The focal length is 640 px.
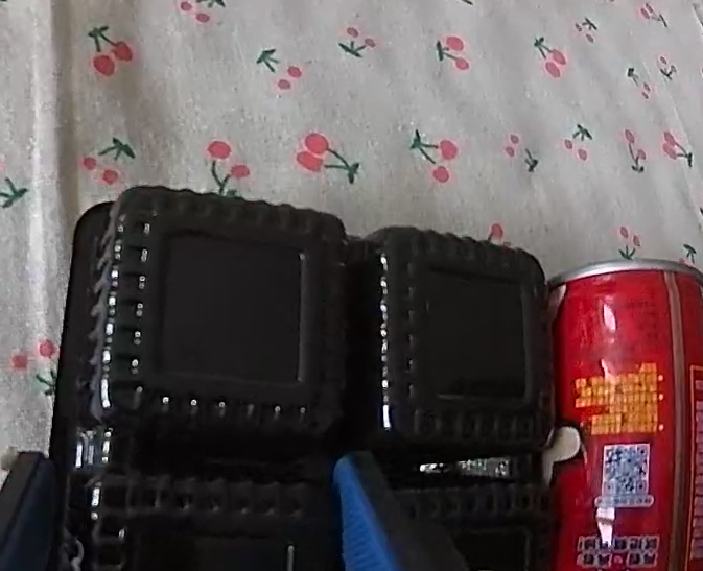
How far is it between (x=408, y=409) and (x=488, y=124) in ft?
0.371

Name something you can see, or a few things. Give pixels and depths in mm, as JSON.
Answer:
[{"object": "red can", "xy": [633, 446], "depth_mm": 130}, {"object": "black plastic tray", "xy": [283, 446], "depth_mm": 114}]

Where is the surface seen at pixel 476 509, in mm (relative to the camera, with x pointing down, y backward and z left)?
(44, -124, -27)

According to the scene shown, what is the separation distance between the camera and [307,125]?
0.175m

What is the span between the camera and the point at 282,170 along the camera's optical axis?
0.553 feet

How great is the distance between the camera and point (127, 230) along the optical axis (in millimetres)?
111

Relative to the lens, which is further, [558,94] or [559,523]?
[558,94]

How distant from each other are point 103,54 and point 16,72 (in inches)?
0.97

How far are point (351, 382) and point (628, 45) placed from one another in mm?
212

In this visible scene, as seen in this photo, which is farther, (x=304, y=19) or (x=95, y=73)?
(x=304, y=19)

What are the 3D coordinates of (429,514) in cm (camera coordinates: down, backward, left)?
(4.4, -12.0, -1.7)

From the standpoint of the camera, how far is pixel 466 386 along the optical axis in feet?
0.425

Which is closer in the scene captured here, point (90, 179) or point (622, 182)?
point (90, 179)

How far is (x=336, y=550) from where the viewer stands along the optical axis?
11.0 cm

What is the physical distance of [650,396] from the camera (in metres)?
0.133

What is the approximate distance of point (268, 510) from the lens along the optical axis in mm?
107

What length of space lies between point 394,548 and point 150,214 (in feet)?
0.235

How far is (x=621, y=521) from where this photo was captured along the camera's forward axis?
12.6cm
